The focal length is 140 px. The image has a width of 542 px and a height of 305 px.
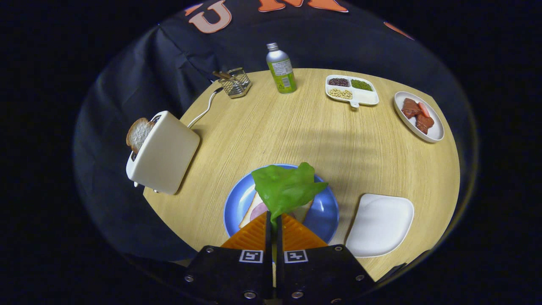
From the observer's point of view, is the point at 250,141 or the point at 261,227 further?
the point at 250,141

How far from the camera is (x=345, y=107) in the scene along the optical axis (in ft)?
0.999

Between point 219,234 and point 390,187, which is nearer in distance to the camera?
point 390,187

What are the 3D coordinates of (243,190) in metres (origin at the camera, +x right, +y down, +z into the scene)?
(-0.062, 0.073, 0.261)

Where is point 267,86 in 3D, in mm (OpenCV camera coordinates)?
(-28, -299, 445)

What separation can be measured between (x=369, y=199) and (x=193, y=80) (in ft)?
4.062

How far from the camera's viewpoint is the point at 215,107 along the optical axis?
1.569ft

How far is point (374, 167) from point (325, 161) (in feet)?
0.346

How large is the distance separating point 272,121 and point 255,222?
0.291 meters

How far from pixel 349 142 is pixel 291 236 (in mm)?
247

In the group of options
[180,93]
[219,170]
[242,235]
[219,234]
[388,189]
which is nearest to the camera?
[242,235]

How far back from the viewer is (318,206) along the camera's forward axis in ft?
0.712

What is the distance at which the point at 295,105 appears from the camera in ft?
1.168

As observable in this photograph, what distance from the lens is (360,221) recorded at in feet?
0.593

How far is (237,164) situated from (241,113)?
0.199 meters

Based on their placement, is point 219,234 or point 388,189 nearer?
point 388,189

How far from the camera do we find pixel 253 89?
0.463 meters

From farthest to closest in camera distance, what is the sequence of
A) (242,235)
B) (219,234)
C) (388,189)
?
(219,234) > (388,189) > (242,235)

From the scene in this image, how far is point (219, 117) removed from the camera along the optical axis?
431 millimetres

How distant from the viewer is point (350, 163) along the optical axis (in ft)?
0.796

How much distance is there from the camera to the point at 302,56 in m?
0.455

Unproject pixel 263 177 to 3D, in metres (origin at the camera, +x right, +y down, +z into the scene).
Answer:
(-0.014, 0.026, 0.161)

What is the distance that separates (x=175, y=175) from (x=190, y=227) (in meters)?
0.172
